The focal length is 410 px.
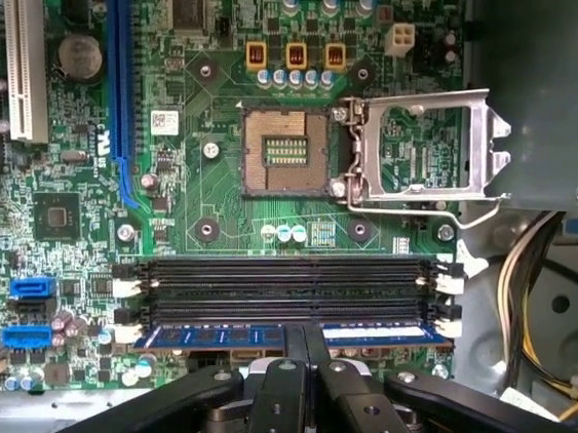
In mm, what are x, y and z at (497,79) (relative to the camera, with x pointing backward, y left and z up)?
(-188, -94, 62)

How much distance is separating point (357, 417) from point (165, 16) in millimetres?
185

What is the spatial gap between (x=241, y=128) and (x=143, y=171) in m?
0.051

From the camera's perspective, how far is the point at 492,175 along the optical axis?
0.580ft

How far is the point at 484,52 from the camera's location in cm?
20.0

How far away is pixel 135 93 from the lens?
19.0cm

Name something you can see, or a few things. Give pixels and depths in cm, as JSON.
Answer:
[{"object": "ram", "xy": [381, 333], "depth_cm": 18.0}]

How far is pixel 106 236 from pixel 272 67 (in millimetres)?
113

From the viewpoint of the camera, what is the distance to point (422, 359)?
0.686 ft

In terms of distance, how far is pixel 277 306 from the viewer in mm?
195

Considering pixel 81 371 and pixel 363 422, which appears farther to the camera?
pixel 81 371

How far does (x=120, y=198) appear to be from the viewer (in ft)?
0.628

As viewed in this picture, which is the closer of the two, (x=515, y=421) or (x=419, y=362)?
(x=515, y=421)

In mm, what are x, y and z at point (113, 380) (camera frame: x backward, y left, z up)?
(-196, 88, -82)

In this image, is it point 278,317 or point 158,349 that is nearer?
point 158,349

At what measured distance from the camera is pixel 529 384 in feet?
0.699

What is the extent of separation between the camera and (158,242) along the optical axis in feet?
0.636

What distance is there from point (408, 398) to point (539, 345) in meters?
0.161
